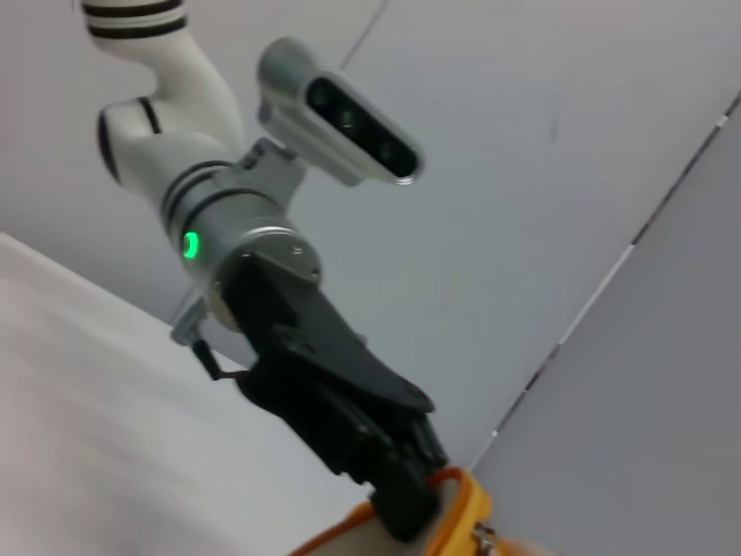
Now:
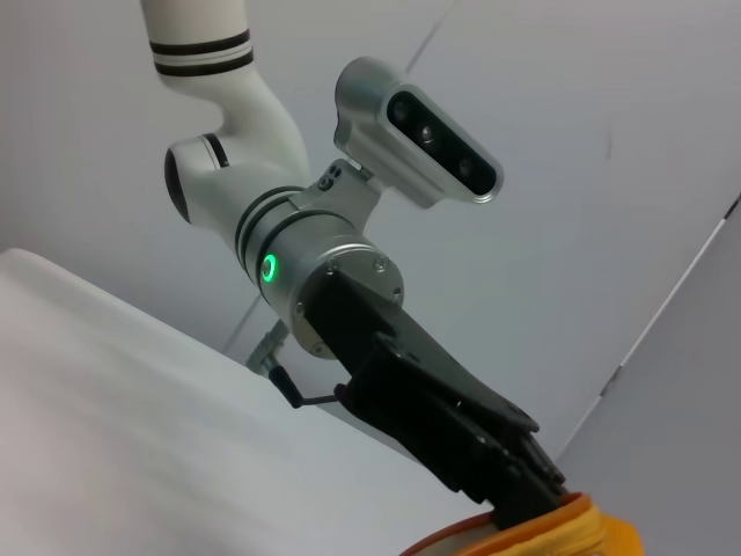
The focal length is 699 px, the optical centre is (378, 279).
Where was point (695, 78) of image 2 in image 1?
[638, 63]
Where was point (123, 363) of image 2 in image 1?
[57, 326]
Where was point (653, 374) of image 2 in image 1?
[586, 350]
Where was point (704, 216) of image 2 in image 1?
[642, 199]
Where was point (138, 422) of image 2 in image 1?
[70, 385]
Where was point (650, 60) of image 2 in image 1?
[595, 44]
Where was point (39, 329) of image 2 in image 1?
out of view
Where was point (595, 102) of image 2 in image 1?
[541, 83]
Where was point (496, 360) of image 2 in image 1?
[437, 334]
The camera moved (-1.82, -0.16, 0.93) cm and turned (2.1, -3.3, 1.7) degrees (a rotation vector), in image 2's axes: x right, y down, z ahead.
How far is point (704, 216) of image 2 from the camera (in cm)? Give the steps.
In image 1: (642, 199)
Lens distortion: small
Corrected for the turn = (642, 199) rotated by (-2.1, 3.3, -1.7) degrees = (686, 215)
Shift in x = 686 - 704 = -18 px
Pixels from centre = 686 - 378 = 308 px
Depth = (focal length * move right - pixels from centre * move ahead) / shift = (699 * (-1.82) - 308 * 0.93) / (-18) = (-1272.18 - 286.44) / (-18) = -1558.62 / (-18) = 86.6 cm
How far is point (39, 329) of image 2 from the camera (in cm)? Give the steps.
In image 1: out of view, so can't triangulate
Depth by eye ~ 59.6 cm
